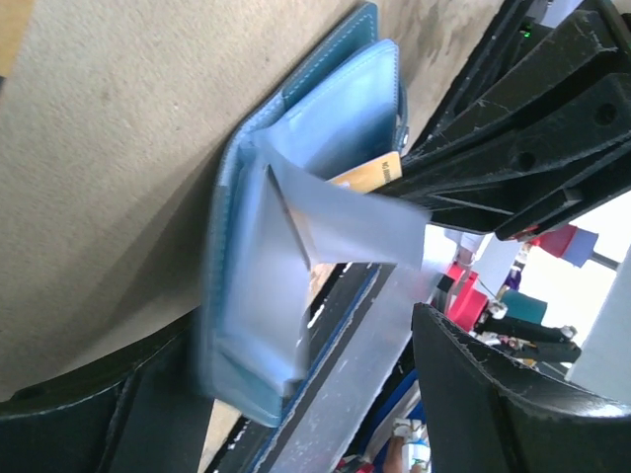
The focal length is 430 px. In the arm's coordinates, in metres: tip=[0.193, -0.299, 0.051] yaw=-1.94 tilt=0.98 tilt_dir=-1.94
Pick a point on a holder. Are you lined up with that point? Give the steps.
Holder: pixel (247, 306)
Spot straight below the gripper: (301, 300)
Gap right in the image ≈ -0.020 m
Gap up in the image ≈ 0.019 m
Image right, in the arm's axes = (cos(yaw), sin(yaw)) = (cos(-1.94), sin(-1.94)) = (-0.361, -0.933)
Image up, in the arm's axes = (-sin(yaw), cos(yaw)) = (0.933, -0.361)
Move = gap right × image right + gap up × image up = -0.020 × (-0.361, -0.933) + 0.019 × (0.933, -0.361) = (0.025, 0.012) m
Goal = tip + move = (0.193, -0.299) + (0.025, 0.012) = (0.218, -0.287) m
Distance to move = √(0.025² + 0.012²) = 0.028 m
Lined up (within 0.02 m)? 0.028 ≥ 0.02, so no
